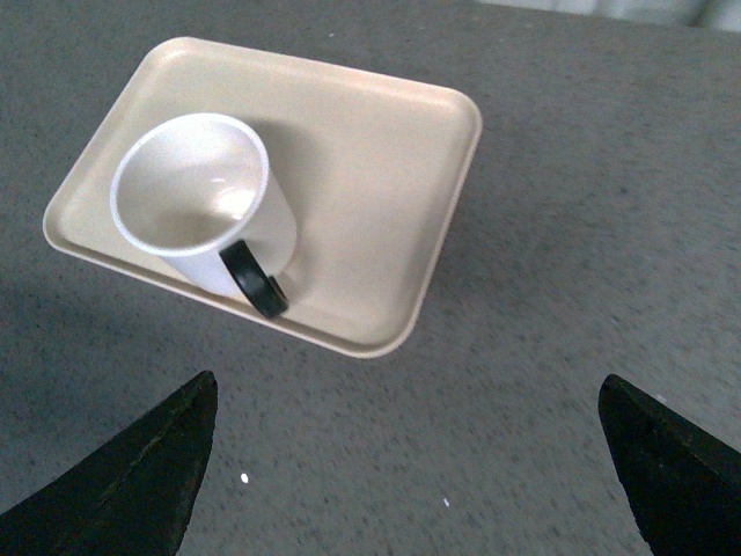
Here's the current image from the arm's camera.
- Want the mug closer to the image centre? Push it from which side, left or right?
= left
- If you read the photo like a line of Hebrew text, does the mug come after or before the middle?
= after
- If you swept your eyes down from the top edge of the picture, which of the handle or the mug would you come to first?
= the mug
